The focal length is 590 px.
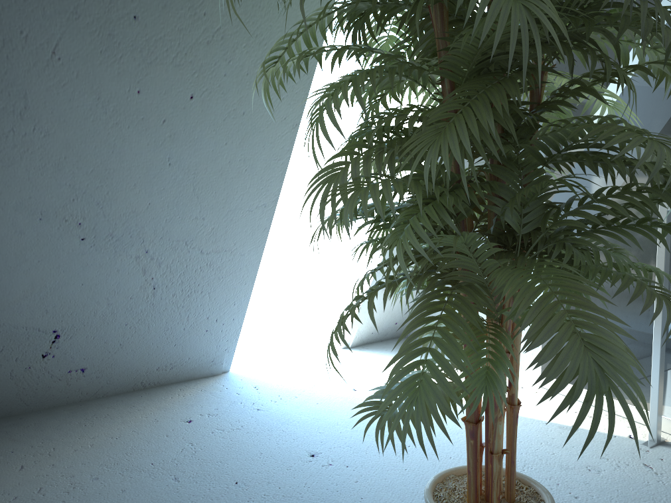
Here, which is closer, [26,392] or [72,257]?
[72,257]

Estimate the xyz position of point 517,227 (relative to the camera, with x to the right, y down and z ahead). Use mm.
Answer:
(347, -46, 1124)

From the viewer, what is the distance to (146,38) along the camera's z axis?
5.42 ft

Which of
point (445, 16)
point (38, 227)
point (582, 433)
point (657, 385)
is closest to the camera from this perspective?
point (445, 16)

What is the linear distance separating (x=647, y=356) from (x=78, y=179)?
2113 millimetres

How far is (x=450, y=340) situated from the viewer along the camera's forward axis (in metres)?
1.06

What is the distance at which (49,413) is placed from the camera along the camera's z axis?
251 cm

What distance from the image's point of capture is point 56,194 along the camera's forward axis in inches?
73.3

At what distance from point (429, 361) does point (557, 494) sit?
106 centimetres

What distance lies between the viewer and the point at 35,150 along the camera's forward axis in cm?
173

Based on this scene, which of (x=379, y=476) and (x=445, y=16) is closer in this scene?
(x=445, y=16)

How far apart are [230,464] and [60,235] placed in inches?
38.2

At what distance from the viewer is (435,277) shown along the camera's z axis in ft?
4.03

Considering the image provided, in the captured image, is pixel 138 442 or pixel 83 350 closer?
pixel 138 442

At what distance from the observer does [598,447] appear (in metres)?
2.08

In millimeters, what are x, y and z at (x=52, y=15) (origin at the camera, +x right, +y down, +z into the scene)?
(-725, -605, 1506)

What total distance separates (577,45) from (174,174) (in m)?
1.38

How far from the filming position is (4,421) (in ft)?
8.02

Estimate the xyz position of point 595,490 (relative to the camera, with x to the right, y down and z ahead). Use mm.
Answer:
(797, 733, 1805)

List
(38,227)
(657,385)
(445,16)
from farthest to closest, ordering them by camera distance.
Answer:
1. (657,385)
2. (38,227)
3. (445,16)

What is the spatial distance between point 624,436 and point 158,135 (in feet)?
6.42

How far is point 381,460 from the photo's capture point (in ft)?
6.66

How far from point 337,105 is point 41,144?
1.11m
